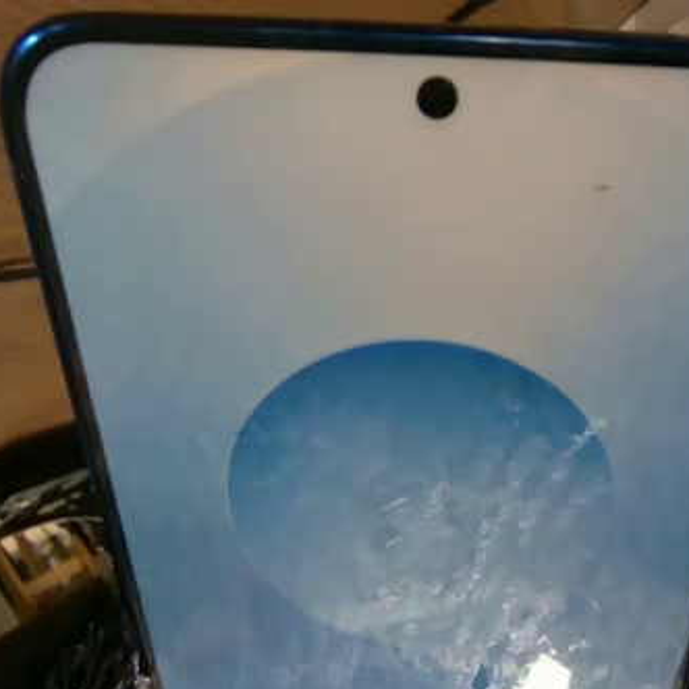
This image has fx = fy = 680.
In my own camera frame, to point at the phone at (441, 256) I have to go up.
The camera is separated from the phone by 0.064 meters.
